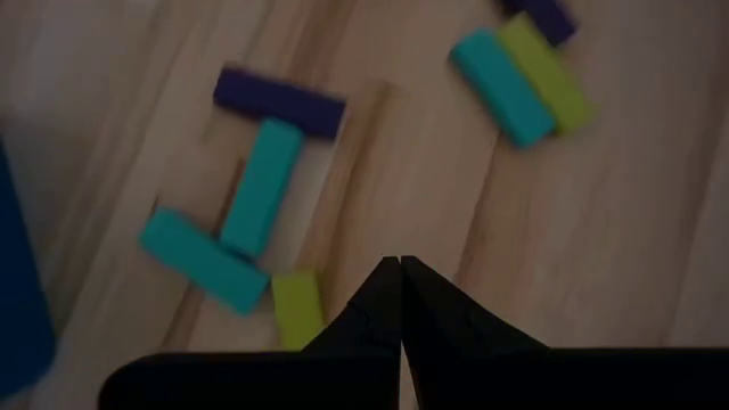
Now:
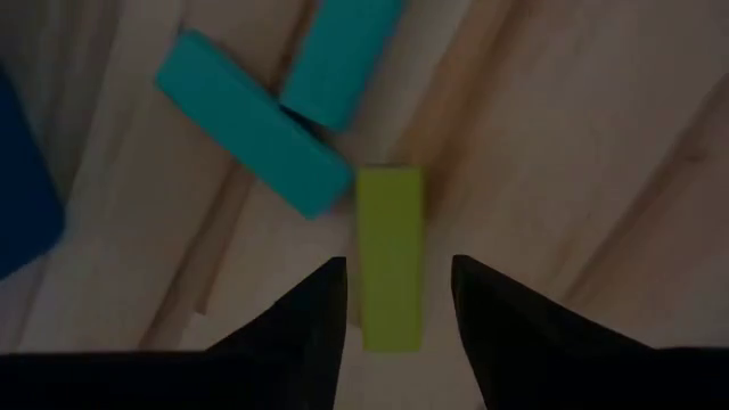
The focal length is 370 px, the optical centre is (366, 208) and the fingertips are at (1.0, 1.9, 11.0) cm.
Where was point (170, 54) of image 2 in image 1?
[149, 220]
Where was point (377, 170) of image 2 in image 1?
[283, 275]
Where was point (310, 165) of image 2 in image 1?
[240, 278]
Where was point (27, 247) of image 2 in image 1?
[23, 373]
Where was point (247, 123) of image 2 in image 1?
[198, 256]
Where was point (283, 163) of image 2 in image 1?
[222, 279]
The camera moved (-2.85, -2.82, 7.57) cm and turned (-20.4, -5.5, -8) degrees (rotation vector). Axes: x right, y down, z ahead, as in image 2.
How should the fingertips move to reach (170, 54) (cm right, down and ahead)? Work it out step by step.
Same point in image 1: (149, 220)
Lens distortion: small
Without the rotation = (149, 220) rotated by (20.4, 5.5, 8) degrees = (192, 58)
Parallax in x = 192 - 170 = 22 px
Pixels from centre = 192 - 366 = -174 px
Depth = (focal length * move right - pixels from centre * move ahead) / parallax = (370 * (-2.85) - (-174) * 7.57) / 22 = (-1054.5 - (-1317.18)) / 22 = 262.68 / 22 = 11.9 cm
Right of the camera = (x - centre x) * depth / focal length = (170 - 366) * 11.9 / 370 = -6.3 cm
Down from the camera = (y - centre y) * depth / focal length = (54 - 208) * 11.9 / 370 = -5.0 cm
From the fingertips = (right, down, depth) - fingertips = (-6.3, -5.0, 11.9) - (1.0, 1.9, 11.0) = (-7.3, -6.9, 0.9) cm
Between the fingers? no
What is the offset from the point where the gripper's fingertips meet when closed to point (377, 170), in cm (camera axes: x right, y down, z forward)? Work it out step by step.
Same point in image 1: (283, 275)
Lens distortion: small
Without the rotation = (283, 275) rotated by (20.4, 5.5, 8) degrees = (320, 133)
Parallax in x = 320 - 377 = -57 px
Pixels from centre = 320 - 366 = -46 px
Depth = (focal length * move right - pixels from centre * move ahead) / parallax = (370 * (-2.85) - (-46) * 7.57) / (-57) = (-1054.5 - (-348.22)) / (-57) = -706.28 / (-57) = 12.4 cm
Right of the camera = (x - centre x) * depth / focal length = (377 - 366) * 12.4 / 370 = 0.4 cm
Down from the camera = (y - centre y) * depth / focal length = (170 - 208) * 12.4 / 370 = -1.3 cm
From the fingertips = (right, down, depth) - fingertips = (0.4, -1.3, 12.4) - (1.0, 1.9, 11.0) = (-0.6, -3.2, 1.4) cm
Between the fingers? no
